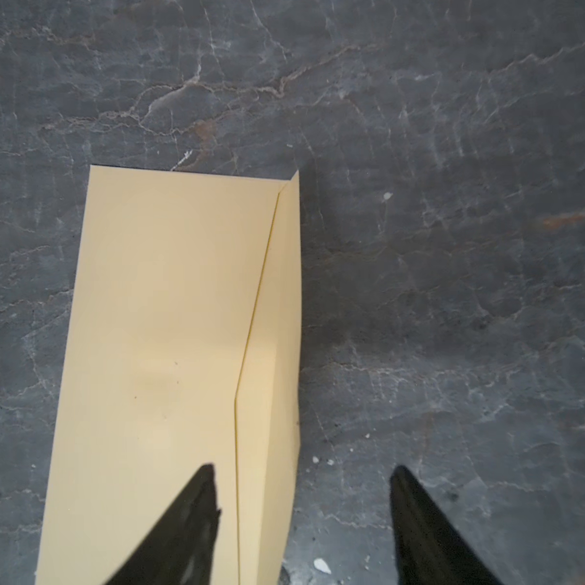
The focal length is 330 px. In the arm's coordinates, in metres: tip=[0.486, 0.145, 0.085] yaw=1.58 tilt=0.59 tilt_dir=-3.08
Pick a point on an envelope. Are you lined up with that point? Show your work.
Envelope: at (180, 374)
Spot straight below the gripper: (305, 417)
Gap right in the picture ≈ -0.065 m
Gap up in the picture ≈ 0.021 m
Picture right, in the arm's axes = (cos(yaw), sin(yaw)) = (cos(1.58), sin(1.58)) = (-0.009, 1.000)
Picture up, in the arm's axes = (-sin(yaw), cos(yaw)) = (-1.000, -0.009)
Move = gap right · picture right + gap up · picture up = -0.065 · (-0.009, 1.000) + 0.021 · (-1.000, -0.009) = (-0.020, -0.065) m
Target = tip + move = (0.486, 0.145) + (-0.020, -0.065) = (0.466, 0.080) m
Distance to move = √((-0.020)² + (-0.065)²) = 0.068 m
Lined up (within 0.02 m)? 0.068 ≥ 0.02, so no
